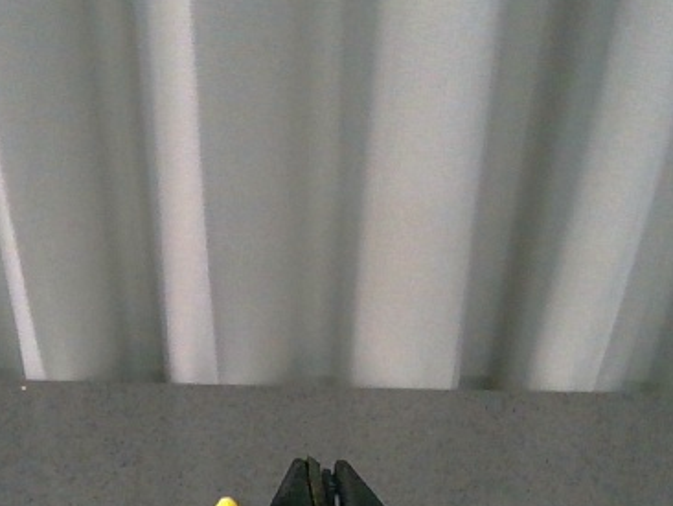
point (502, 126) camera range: 57.6 centimetres
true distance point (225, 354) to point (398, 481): 18.2 centimetres
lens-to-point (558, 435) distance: 59.0 centimetres
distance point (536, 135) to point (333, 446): 28.9 centimetres
